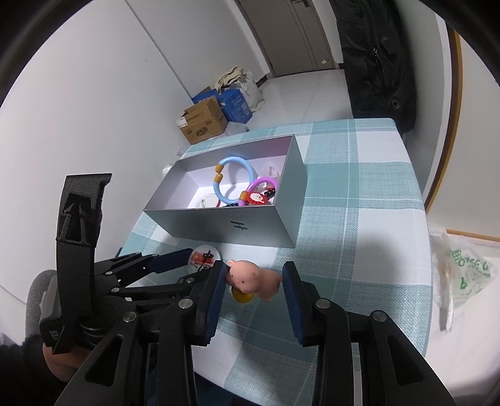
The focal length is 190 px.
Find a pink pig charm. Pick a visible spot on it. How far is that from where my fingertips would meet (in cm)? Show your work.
Where the fingertips would meet: pixel (256, 269), depth ≈ 12.9 cm
Pink pig charm: pixel (253, 275), depth ≈ 10.7 cm
Forward = object depth - fingertip depth = 10.7 - 12.9 = -2.2 cm
Right of the fingertips ≈ -0.2 cm
Down from the fingertips ≈ -0.3 cm
Distance = sqrt(forward^2 + right^2 + down^2) = sqrt((-2.2)^2 + (-0.2)^2 + (-0.3)^2) = 2.2 cm
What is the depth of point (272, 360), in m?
0.12
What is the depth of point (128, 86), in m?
0.77
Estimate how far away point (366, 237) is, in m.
0.15
